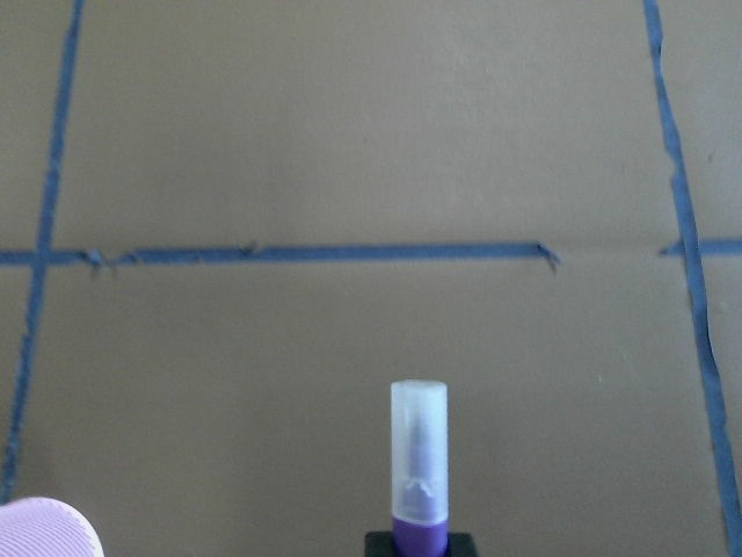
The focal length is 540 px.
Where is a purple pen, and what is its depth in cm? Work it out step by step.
Pixel: (419, 463)
Opposite edges: (391, 468), (448, 468)
Size in the image = 448 - 391 = 57 px
Real size ~ 1.5 cm
Distance = focal length * real size / size in the image = 540 * 1.5 / 57 = 14.2 cm
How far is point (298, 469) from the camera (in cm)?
29.8
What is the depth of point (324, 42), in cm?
37.0
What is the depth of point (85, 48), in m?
0.374
